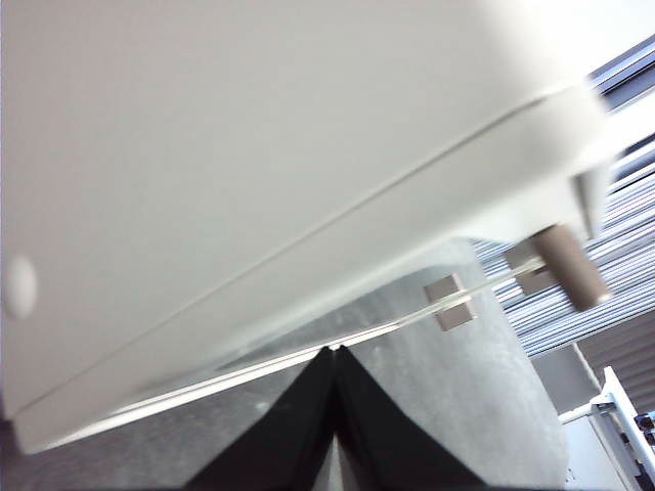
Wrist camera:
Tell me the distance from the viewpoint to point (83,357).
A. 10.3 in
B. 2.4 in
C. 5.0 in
C. 5.0 in
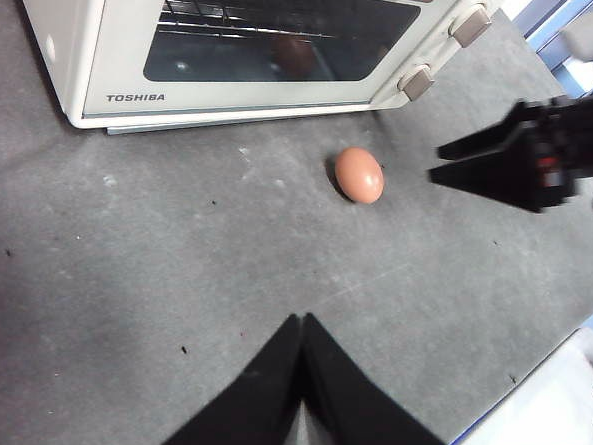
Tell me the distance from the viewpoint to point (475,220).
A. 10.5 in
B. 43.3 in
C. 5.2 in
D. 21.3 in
D. 21.3 in
